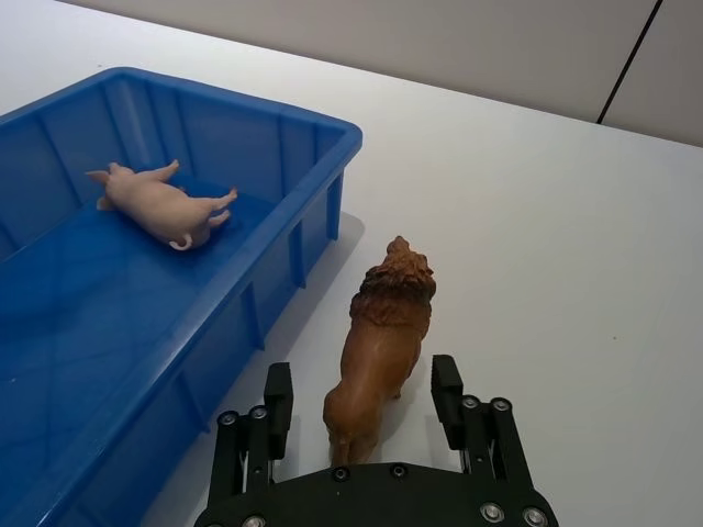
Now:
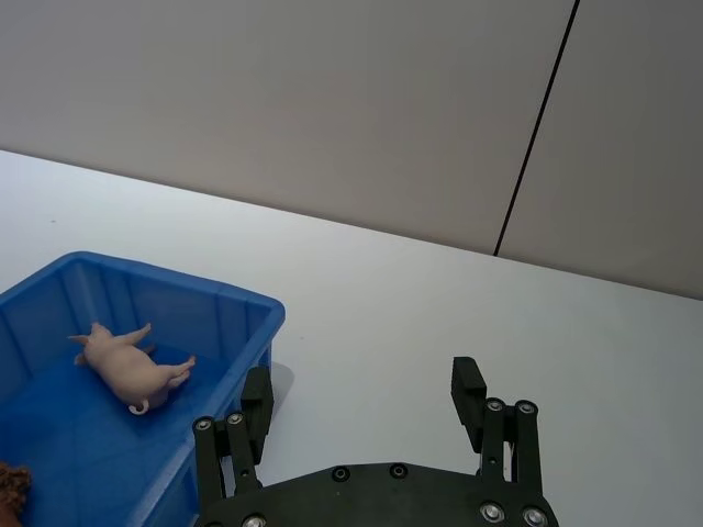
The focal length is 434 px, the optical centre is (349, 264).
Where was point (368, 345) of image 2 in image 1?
[449, 203]
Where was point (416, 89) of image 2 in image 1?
out of view
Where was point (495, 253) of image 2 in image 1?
[599, 120]
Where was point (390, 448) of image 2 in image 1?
[476, 308]
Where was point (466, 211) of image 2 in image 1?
[573, 65]
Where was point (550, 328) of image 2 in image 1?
[672, 203]
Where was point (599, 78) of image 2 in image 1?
out of view
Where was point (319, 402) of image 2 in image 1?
hidden
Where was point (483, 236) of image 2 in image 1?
[588, 102]
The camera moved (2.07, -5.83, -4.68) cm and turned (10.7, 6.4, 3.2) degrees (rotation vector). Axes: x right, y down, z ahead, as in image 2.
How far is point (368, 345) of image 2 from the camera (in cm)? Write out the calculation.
Same point in image 1: (449, 203)
Lens distortion: small
Without the rotation = (449, 203) rotated by (-10.7, -6.4, -3.2) degrees = (397, 281)
Shift in y = 281 − 345 = -64 px
Pixels from centre = 281 − 264 = 17 px
Depth = (focal length × move down − pixels from centre × move ahead) / shift = (434 × (-5.83) − 17 × (-4.68)) / (-64) = (-2530.22 − (-79.56)) / (-64) = -2450.66 / (-64) = 38.3 cm
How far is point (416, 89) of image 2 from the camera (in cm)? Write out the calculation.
Same point in image 1: out of view, so can't triangulate
Depth ≈ 46.0 cm
